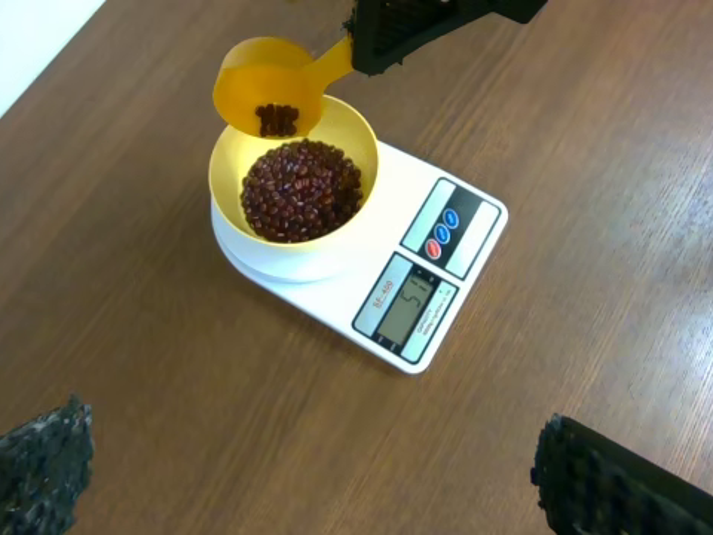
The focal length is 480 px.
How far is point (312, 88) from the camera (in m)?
0.269
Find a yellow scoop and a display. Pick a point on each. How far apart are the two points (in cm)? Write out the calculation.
Yellow scoop: at (269, 73), depth ≈ 26.7 cm
Display: at (412, 299), depth ≈ 36.1 cm
Offset across the image ≈ 16.3 cm
Depth offset = 36.1 - 26.7 = 9.4 cm
Straight-line distance = sqrt(offset across the image^2 + depth offset^2) = sqrt(16.3^2 + 9.4^2) = 18.8 cm
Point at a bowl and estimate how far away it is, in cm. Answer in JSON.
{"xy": [342, 128], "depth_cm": 35.6}
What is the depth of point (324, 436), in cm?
35.3
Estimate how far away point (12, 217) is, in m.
0.447
